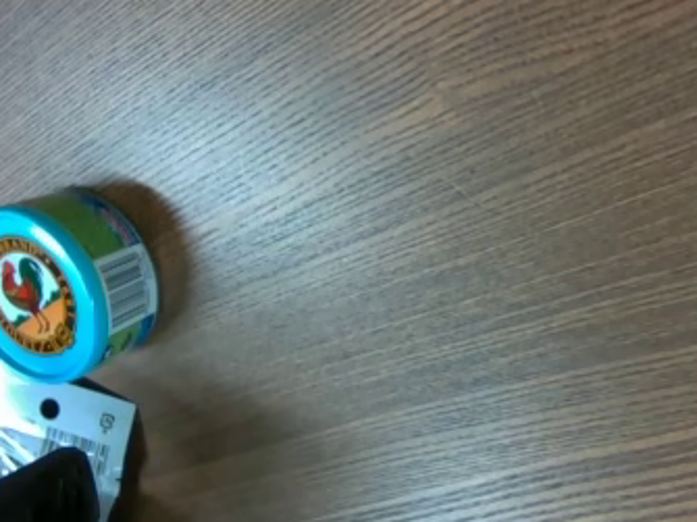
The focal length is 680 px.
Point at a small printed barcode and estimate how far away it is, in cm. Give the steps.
Pixel: (127, 288)
Edges: (121, 251), (135, 320)
Size in pixels = √((135 − 121)² + (320 − 251)²) = 70 px
Actual size ≈ 2.7 cm
Distance = focal length × actual size ÷ size in pixels = 680 × 2.7 ÷ 70 = 26.2 cm
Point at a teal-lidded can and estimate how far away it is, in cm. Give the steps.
Pixel: (55, 267)
Edges: (30, 201), (87, 373)
Size in pixels = √((87 − 30)² + (373 − 201)²) = 181 px
Actual size ≈ 6.8 cm
Distance = focal length × actual size ÷ size in pixels = 680 × 6.8 ÷ 181 = 25.5 cm
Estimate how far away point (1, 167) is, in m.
0.289
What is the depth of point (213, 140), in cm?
24.7
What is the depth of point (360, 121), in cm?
22.5
